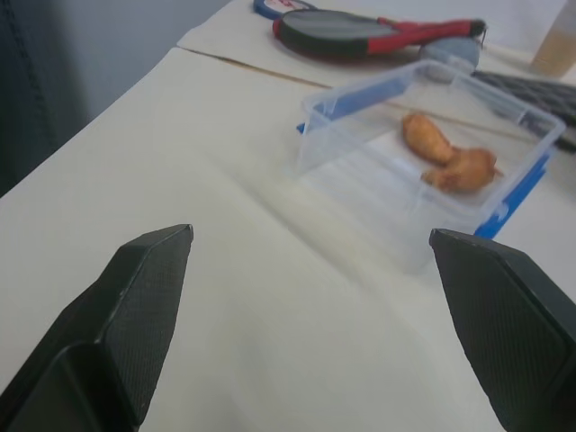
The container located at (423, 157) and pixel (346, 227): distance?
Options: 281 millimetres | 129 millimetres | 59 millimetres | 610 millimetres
129 millimetres
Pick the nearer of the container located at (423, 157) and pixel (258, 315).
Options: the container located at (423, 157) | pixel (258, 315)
pixel (258, 315)
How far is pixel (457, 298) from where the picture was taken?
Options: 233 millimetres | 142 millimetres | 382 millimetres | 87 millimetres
87 millimetres
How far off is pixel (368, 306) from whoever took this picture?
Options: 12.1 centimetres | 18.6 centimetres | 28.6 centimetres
18.6 centimetres
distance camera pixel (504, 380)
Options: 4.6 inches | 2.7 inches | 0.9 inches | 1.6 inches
2.7 inches
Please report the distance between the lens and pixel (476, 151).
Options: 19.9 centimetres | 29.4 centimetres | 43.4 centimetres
29.4 centimetres
